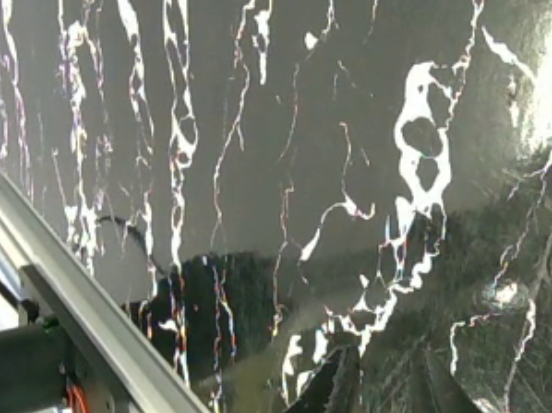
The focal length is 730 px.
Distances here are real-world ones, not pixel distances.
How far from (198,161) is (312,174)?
0.090m

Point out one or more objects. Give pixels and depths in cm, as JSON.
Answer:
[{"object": "aluminium rail", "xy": [144, 391], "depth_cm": 44.3}]

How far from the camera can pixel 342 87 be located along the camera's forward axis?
24.0 cm

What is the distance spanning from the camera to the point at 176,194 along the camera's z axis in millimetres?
364

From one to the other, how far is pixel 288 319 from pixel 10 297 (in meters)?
0.372

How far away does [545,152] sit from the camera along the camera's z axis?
0.568ft

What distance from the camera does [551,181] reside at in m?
0.173

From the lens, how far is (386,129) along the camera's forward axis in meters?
0.224

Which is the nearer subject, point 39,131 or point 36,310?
point 39,131

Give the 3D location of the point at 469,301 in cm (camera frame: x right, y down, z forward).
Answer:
(5.6, 2.7, 20.2)

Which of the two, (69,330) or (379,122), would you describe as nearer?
(379,122)

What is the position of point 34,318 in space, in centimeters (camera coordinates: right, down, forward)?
(-18.3, 8.7, 58.2)

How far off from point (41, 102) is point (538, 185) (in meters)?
0.423

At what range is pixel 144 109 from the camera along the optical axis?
0.381 meters

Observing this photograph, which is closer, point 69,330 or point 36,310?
point 69,330

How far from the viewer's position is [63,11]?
0.460 metres

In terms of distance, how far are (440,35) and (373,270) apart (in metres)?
0.080

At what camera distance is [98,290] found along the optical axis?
48.8cm
